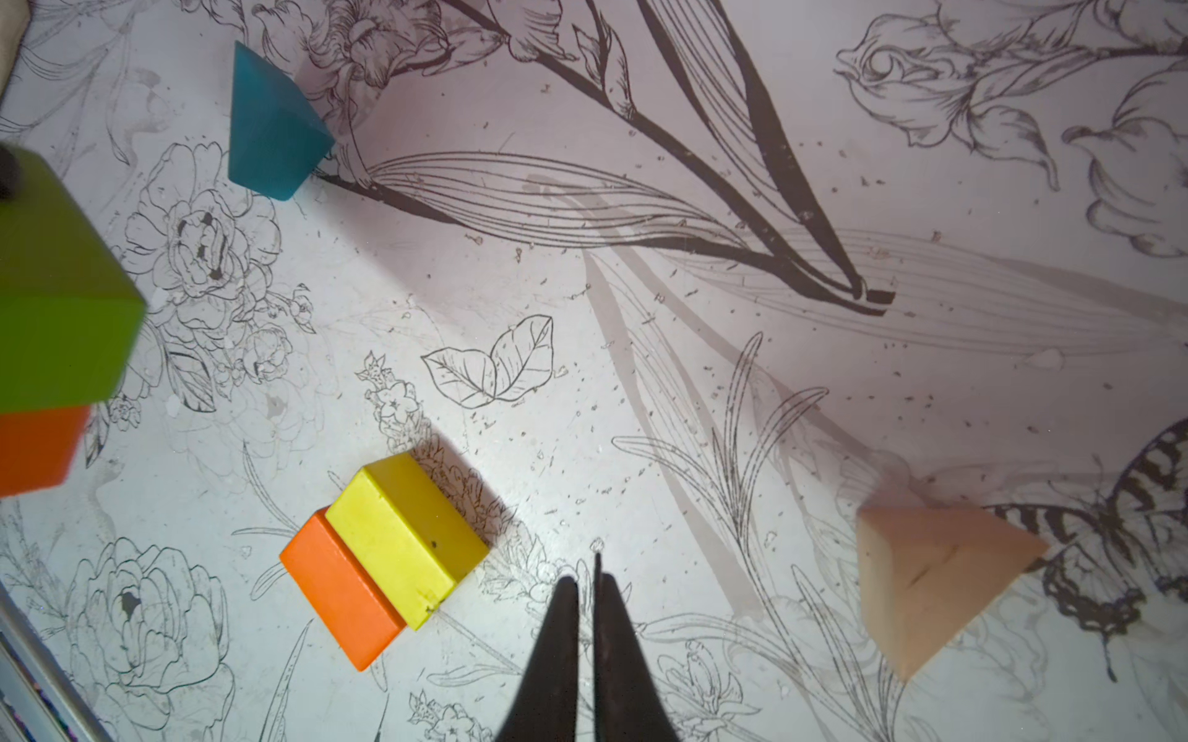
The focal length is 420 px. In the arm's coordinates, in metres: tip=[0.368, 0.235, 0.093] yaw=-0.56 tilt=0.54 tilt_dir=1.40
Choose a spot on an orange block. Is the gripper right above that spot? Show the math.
Orange block: pixel (344, 596)
Going straight down, the gripper lands at: (585, 601)
Offset right in the picture ≈ -0.116 m
Offset up in the picture ≈ -0.039 m
Picture right, in the arm's axes = (cos(yaw), sin(yaw)) = (cos(-0.56), sin(-0.56)) = (0.847, -0.531)
Picture up, in the arm's axes = (-sin(yaw), cos(yaw)) = (0.531, 0.847)
Move = offset right × picture right + offset up × picture up = -0.116 × (0.847, -0.531) + (-0.039) × (0.531, 0.847) = (-0.119, 0.029) m
Target = tip + move = (0.368, 0.235) + (-0.119, 0.029) = (0.249, 0.264) m
Distance to move = √((-0.119)² + 0.029²) = 0.122 m
Lined up (within 0.02 m)? 0.122 ≥ 0.02, so no
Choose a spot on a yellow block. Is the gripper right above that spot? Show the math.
Yellow block: pixel (398, 524)
Going straight down, the gripper lands at: (585, 601)
Offset right in the picture ≈ -0.090 m
Offset up in the picture ≈ -0.008 m, ignoring height (the point only appears above the landing spot because of the viewpoint)
Picture right, in the arm's axes = (cos(yaw), sin(yaw)) = (cos(-0.56), sin(-0.56)) = (0.847, -0.531)
Picture up, in the arm's axes = (-sin(yaw), cos(yaw)) = (0.531, 0.847)
Move = offset right × picture right + offset up × picture up = -0.090 × (0.847, -0.531) + (-0.008) × (0.531, 0.847) = (-0.080, 0.041) m
Target = tip + move = (0.368, 0.235) + (-0.080, 0.041) = (0.288, 0.276) m
Distance to move = √((-0.080)² + 0.041²) = 0.090 m
Lined up (within 0.02 m)? 0.090 ≥ 0.02, so no
